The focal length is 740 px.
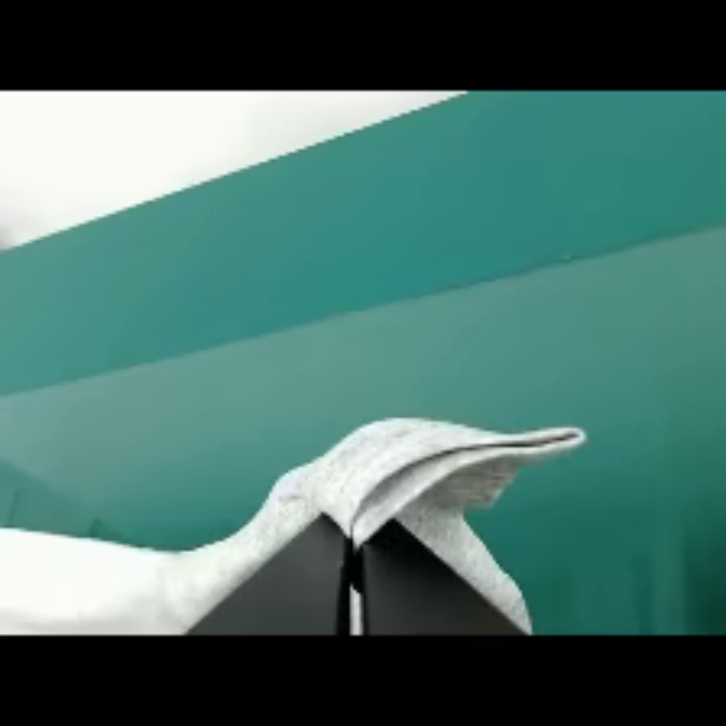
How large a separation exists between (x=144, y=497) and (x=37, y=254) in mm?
402

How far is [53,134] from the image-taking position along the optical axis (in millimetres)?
1113

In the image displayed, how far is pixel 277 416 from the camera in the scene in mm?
754

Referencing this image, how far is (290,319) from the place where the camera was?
834mm

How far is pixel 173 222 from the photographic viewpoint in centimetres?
89.7

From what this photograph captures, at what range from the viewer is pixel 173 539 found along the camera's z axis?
72.2 cm

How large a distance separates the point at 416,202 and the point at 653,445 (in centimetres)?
34.8

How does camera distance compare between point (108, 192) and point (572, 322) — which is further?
point (108, 192)

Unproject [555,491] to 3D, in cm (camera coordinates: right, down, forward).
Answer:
(19.0, 6.9, 59.0)

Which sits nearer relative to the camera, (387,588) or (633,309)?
(387,588)

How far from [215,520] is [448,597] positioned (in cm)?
61.5

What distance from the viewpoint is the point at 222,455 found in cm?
75.6

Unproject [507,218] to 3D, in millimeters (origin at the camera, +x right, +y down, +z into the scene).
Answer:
(188, -182, 733)

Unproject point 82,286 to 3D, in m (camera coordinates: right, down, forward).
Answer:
(-0.297, -0.149, 0.948)

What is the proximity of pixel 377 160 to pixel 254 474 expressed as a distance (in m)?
0.357

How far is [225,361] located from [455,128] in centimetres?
34.5

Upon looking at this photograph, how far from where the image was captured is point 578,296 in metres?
0.679

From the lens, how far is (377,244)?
2.596 feet

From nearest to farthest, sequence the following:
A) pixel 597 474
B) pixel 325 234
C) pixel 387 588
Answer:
pixel 387 588
pixel 597 474
pixel 325 234

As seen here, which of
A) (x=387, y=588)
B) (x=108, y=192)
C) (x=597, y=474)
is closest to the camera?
(x=387, y=588)

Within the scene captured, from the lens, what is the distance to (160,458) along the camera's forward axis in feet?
2.597

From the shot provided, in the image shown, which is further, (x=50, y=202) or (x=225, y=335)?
(x=50, y=202)

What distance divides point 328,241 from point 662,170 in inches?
13.06
